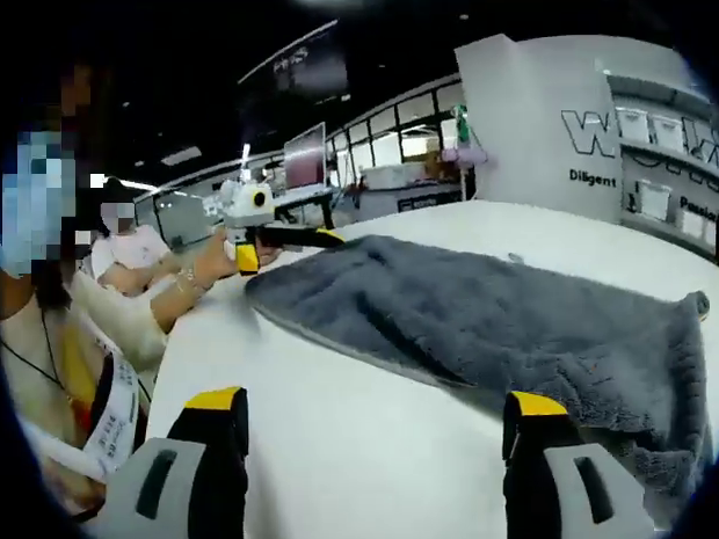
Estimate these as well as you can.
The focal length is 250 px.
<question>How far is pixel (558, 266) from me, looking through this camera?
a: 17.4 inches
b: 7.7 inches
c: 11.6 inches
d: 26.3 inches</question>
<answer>c</answer>
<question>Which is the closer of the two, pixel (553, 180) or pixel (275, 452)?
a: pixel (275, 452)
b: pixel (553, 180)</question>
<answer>a</answer>
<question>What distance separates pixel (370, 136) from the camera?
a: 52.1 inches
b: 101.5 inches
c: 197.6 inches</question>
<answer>c</answer>
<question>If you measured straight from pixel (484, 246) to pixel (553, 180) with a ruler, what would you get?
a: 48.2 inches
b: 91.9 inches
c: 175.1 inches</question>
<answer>b</answer>
